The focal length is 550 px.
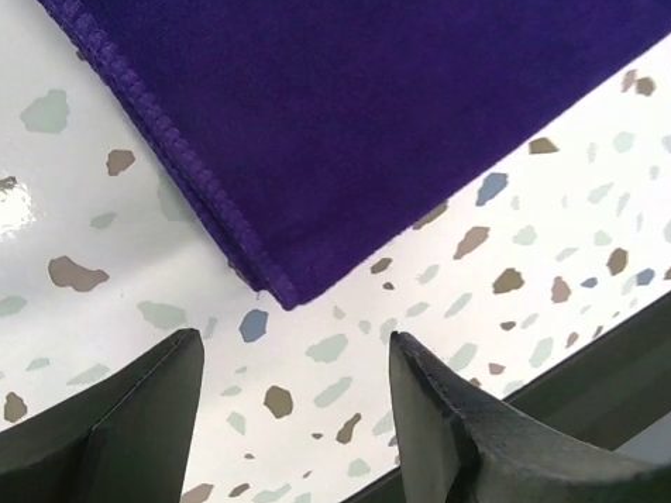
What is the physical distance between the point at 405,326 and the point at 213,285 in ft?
0.323

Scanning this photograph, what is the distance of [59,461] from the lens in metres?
0.067

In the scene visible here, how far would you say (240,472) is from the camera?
0.854 feet

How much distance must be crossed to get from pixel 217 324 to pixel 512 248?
14.7 cm

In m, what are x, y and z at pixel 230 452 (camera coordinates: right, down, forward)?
(-0.049, 0.093, 0.252)

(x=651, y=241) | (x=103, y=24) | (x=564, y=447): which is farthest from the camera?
(x=651, y=241)

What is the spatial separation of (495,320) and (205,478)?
0.164 meters

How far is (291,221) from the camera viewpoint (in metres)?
0.201

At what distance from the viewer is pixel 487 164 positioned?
0.227m

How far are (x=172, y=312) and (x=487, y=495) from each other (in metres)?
0.164

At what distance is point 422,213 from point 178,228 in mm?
96

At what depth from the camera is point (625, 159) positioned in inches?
10.93

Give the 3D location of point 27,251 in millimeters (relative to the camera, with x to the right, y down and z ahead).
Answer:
(-101, 0, 177)

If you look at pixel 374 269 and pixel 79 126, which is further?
pixel 374 269

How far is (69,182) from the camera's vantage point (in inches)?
6.83

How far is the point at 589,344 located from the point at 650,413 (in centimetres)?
10.7

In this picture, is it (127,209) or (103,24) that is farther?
(127,209)

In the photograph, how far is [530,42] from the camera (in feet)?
0.688

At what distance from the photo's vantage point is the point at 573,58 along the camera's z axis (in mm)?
221

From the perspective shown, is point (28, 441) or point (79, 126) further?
point (79, 126)

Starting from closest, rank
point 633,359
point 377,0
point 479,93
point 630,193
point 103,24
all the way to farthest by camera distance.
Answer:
point 103,24, point 377,0, point 479,93, point 630,193, point 633,359

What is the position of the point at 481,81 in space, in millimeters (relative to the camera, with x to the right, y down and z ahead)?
(55, -65, 208)

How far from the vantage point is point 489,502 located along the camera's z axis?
0.214ft
